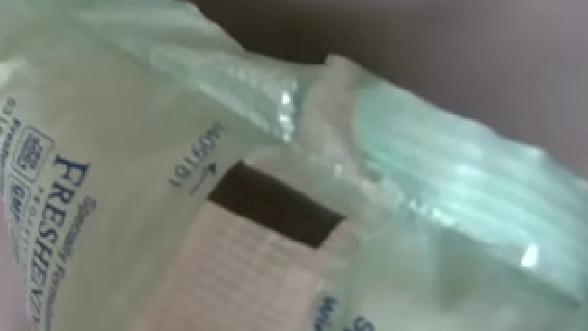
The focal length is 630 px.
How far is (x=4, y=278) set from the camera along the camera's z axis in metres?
0.13

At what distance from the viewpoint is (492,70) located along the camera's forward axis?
12.1 cm

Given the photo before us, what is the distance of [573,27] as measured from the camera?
0.12m

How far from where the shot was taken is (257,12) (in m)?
0.12

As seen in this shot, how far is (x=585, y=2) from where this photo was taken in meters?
0.12

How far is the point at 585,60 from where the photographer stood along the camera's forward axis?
0.12m

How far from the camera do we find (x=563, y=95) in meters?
0.12

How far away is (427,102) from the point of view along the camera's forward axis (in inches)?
4.82

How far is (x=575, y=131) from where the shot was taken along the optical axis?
122 millimetres
